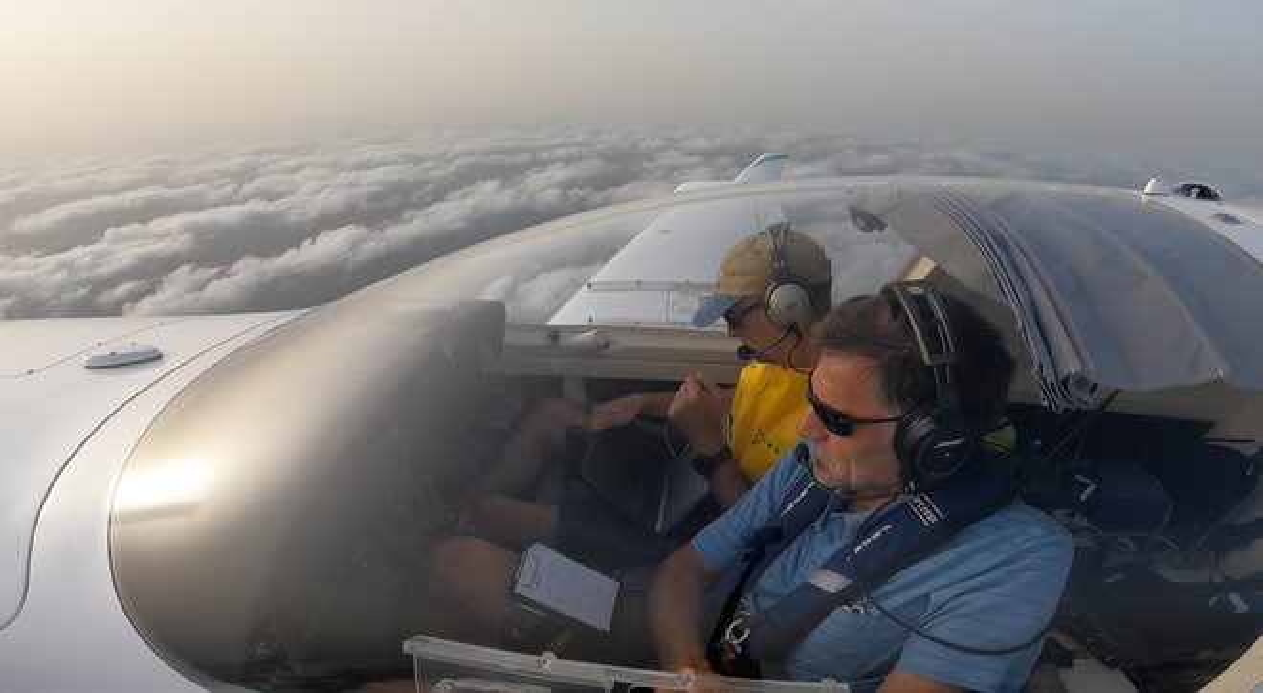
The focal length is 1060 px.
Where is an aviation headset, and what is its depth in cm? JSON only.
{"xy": [942, 416], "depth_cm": 123.2}
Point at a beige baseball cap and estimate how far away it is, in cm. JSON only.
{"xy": [758, 270], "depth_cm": 183.7}
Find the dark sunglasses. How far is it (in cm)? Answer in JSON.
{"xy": [839, 418], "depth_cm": 132.0}
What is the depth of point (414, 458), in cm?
152.7
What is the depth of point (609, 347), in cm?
222.1
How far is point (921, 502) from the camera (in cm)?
129.5
